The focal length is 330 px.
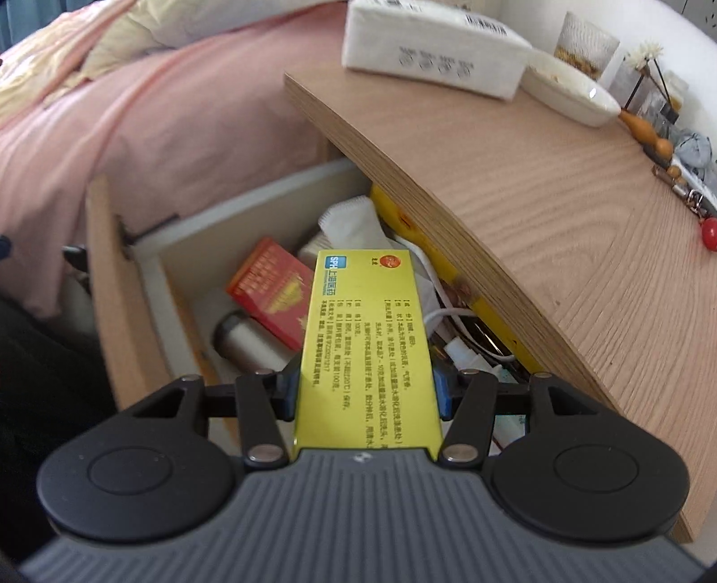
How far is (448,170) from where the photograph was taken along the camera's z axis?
15.9 centimetres

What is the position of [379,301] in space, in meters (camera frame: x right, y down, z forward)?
(0.007, 0.010, 0.137)

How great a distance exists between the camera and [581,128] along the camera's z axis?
0.233 m

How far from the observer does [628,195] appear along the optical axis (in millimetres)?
185

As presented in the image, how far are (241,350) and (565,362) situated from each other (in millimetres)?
187

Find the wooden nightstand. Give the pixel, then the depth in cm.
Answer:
(561, 215), 15.4 cm

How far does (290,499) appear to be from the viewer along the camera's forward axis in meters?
0.047

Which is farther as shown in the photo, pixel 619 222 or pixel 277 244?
pixel 277 244

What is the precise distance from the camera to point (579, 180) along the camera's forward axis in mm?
178

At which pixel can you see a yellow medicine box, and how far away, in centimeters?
(367, 340), 12.2 centimeters

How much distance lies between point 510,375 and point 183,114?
357 mm

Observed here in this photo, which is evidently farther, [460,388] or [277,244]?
[277,244]

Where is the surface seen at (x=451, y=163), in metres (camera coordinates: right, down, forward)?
(0.046, -0.059, 0.163)

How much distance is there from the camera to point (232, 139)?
0.297 m

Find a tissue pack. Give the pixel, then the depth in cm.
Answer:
(430,49), 19.1 cm

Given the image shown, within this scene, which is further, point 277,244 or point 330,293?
point 277,244

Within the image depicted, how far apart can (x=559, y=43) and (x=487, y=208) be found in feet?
1.164

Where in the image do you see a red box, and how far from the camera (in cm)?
(274,290), 23.9 cm

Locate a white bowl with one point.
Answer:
[569, 91]

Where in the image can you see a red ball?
(709, 232)

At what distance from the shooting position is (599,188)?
0.179 meters

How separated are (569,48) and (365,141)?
349mm

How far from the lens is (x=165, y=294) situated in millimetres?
180
